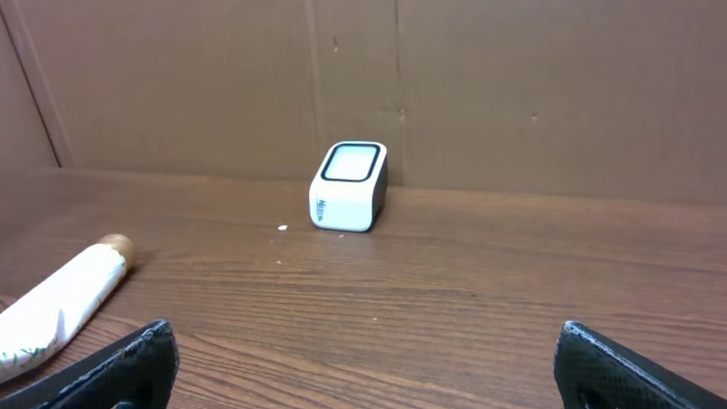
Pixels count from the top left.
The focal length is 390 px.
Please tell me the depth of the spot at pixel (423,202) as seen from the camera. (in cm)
60.5 cm
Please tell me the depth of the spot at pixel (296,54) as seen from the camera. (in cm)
63.8 cm
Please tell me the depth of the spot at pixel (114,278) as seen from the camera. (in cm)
43.9 cm
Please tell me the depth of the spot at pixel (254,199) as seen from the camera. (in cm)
66.3 cm
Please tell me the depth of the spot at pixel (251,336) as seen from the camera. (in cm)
36.9 cm
